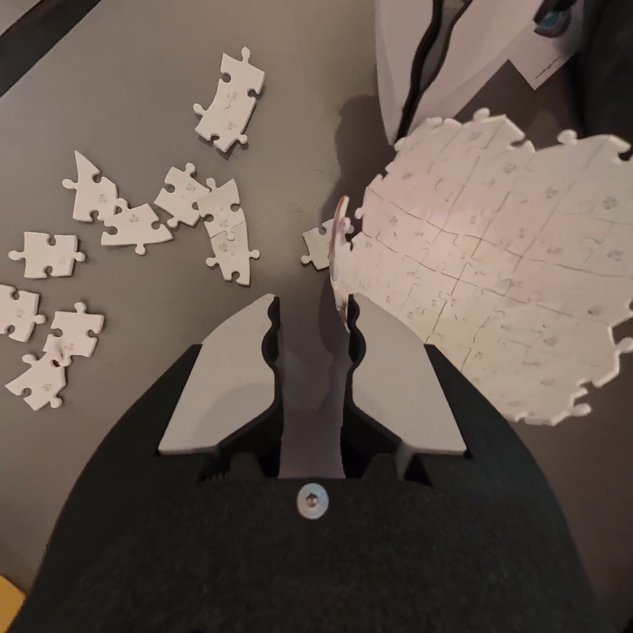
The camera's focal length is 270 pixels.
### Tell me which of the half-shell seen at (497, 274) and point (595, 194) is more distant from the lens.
the half-shell seen at (497, 274)

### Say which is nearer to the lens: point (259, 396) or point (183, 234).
point (259, 396)

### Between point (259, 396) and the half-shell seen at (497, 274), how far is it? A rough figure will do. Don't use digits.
fifteen centimetres

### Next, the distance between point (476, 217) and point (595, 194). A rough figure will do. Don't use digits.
five centimetres

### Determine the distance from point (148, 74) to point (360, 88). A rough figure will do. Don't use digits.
fourteen centimetres

